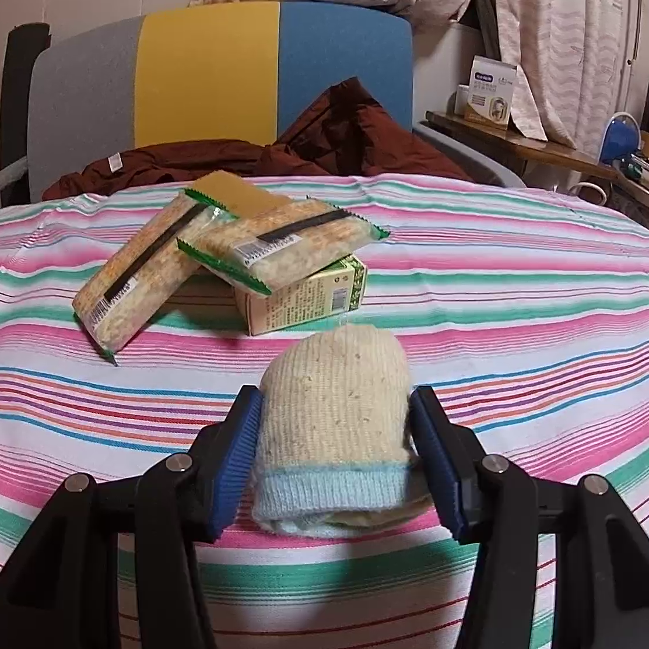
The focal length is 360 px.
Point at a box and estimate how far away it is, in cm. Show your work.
Position in the image: (329, 292)
Edges: (241, 313), (365, 279)
Size in the image = √((365 - 241)² + (313 - 279)²) = 129 px
Real size ≈ 7.4 cm
Distance from the camera = focal length · real size / size in the image = 360 · 7.4 / 129 = 20.7 cm
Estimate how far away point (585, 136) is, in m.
1.152
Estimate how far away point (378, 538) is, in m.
0.104
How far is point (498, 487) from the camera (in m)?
0.067
